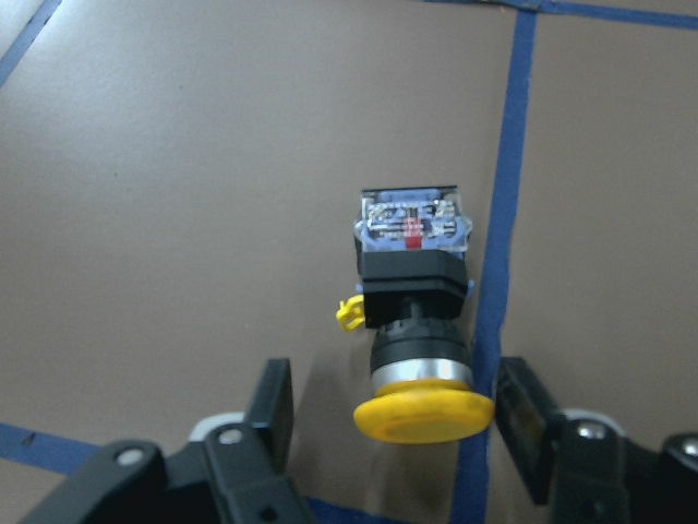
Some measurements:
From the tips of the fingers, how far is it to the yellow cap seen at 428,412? approx. 3.2 cm
